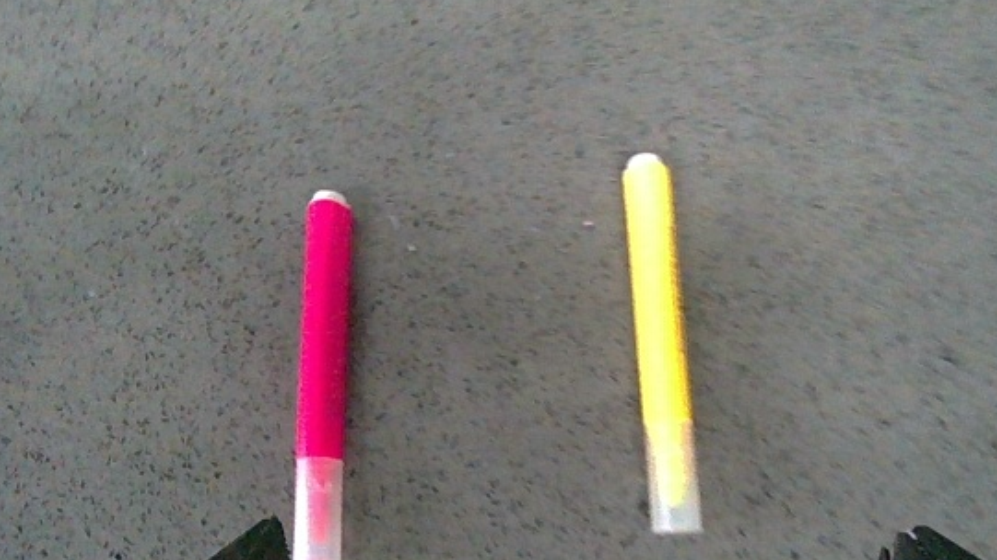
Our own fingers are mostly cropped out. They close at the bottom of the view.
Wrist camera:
Q1. Looking down the gripper's axis, how far ahead of the tips is the pink pen at column 328, row 216?
A1. About 17.6 cm along the axis.

Q2. can u tell if the pink pen at column 328, row 216 is left or right of gripper
A2. Left for the pink pen at column 328, row 216.

